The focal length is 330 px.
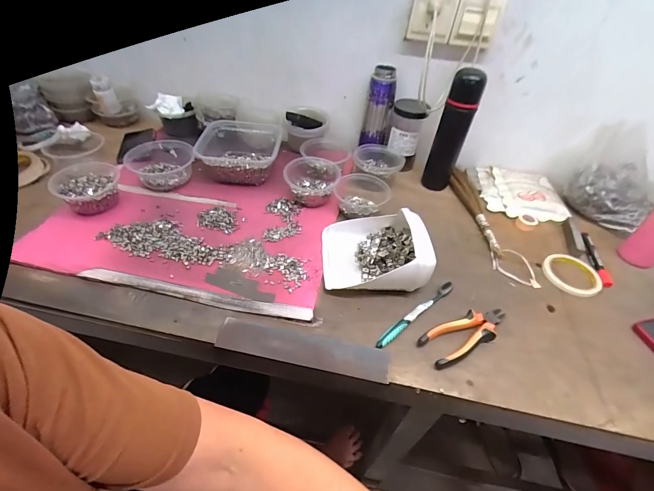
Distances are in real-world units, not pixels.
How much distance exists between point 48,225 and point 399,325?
63.5 centimetres

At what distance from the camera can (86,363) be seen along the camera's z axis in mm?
236

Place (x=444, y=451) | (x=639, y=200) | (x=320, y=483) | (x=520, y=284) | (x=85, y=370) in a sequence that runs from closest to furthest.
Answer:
(x=85, y=370)
(x=320, y=483)
(x=520, y=284)
(x=639, y=200)
(x=444, y=451)

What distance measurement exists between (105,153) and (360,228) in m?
0.647

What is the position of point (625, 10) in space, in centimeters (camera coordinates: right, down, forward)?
(56.8, -44.7, 62.9)

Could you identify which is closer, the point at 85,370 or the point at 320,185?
the point at 85,370

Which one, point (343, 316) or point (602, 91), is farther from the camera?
point (602, 91)

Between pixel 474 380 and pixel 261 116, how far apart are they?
0.760 meters

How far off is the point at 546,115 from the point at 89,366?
93.3cm

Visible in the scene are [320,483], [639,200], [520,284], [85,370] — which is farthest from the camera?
[639,200]

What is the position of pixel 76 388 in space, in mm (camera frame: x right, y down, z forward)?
(-169, 97, 223)

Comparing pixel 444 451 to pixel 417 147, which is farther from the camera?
pixel 444 451

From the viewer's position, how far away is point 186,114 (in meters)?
0.819

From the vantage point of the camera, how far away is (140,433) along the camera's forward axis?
0.245 metres

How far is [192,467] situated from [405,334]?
1.082 feet

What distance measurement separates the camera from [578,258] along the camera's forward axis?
64.0 cm

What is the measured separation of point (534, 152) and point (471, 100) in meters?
0.273

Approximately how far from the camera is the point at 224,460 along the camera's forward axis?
0.288 metres

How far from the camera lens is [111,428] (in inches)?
9.12

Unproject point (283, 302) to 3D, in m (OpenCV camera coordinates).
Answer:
(-0.069, 0.089, 0.519)

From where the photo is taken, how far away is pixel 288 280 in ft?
1.799

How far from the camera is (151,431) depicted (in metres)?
0.250

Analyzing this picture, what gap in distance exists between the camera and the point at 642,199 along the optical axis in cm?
68.5
